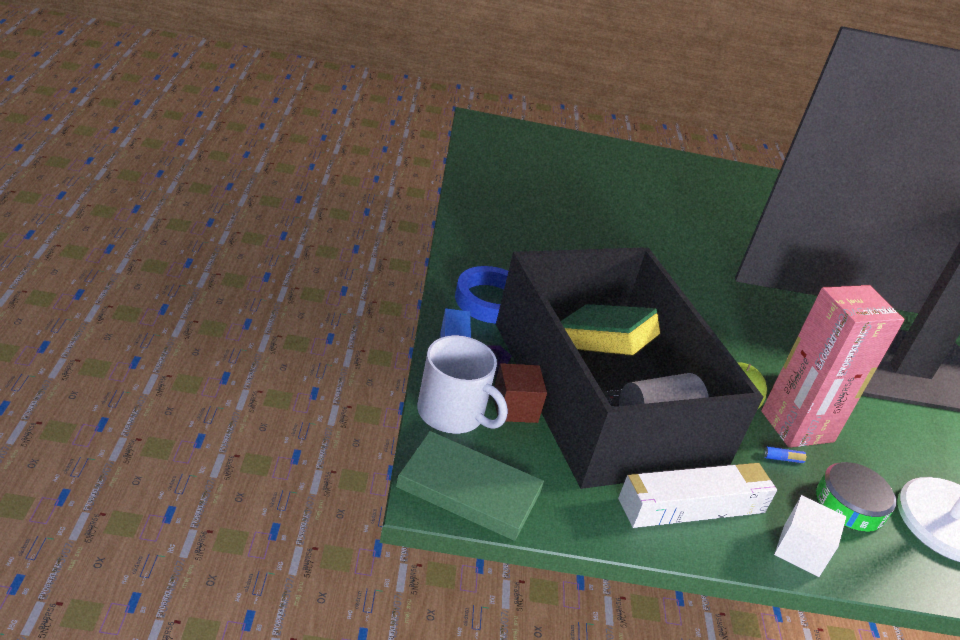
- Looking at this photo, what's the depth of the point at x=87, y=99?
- 3128 mm
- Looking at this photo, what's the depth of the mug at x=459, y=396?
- 1089 mm
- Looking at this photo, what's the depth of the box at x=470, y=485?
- 1036 mm
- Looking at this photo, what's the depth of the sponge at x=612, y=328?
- 1176 mm
